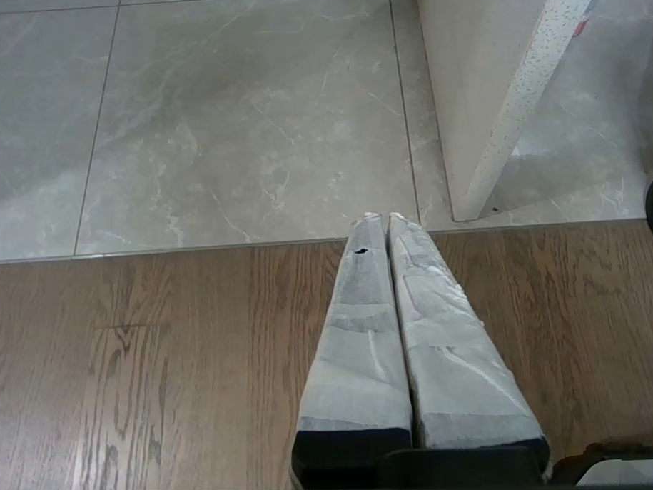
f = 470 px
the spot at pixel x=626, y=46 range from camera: 0.93 metres
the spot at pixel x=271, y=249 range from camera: 0.80 metres
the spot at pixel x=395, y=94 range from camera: 0.92 metres
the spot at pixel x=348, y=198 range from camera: 0.83 metres
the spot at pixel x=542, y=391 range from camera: 0.68 metres
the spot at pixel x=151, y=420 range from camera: 0.70 metres
